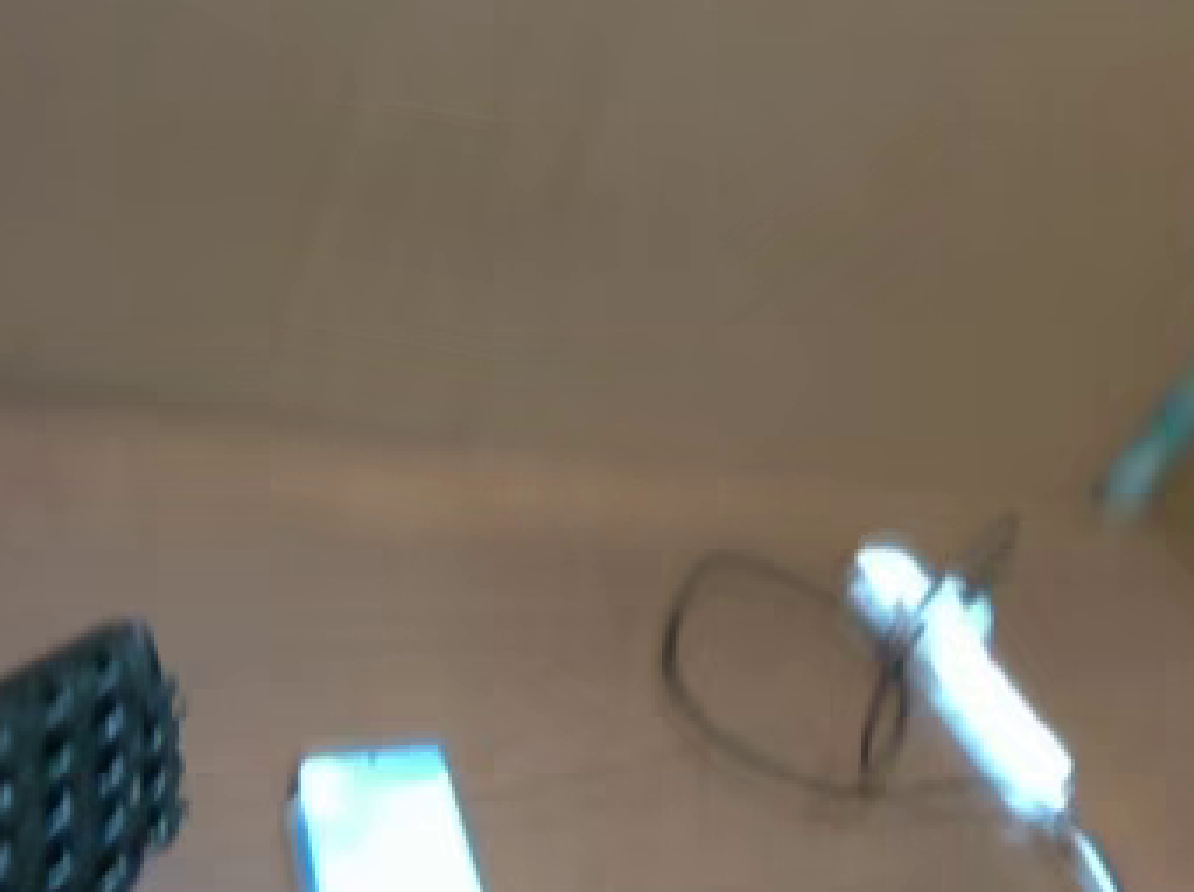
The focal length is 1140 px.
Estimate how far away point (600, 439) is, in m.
0.852
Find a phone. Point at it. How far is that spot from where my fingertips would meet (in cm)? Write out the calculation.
Where the fingertips would meet: at (709, 688), depth ≈ 9.5 cm
Phone: at (379, 830), depth ≈ 52.1 cm
Ahead = object depth − fingertip depth = 52.1 − 9.5 = 42.6 cm
Right of the fingertips ≈ -15.6 cm
Down from the fingertips ≈ 21.7 cm
Straight-line distance = √(ahead² + right² + down²) = √(42.6² + (-15.6)² + 21.7²) = 50.3 cm
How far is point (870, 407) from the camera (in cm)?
98.6
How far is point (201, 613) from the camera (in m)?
0.586
